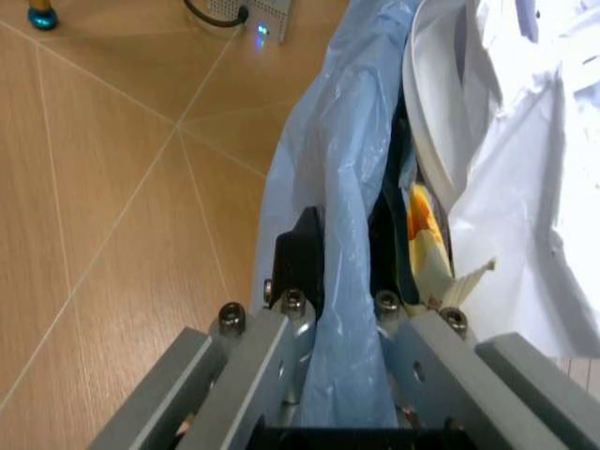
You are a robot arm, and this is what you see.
The distance from the camera to pixel column 45, row 167 is 34.2 cm.
The distance from the camera to pixel column 217, row 22 is 47.2 cm.
The distance from the camera to pixel column 67, row 315 is 29.7 cm.
The distance from the camera to pixel column 47, row 419 is 26.5 cm.
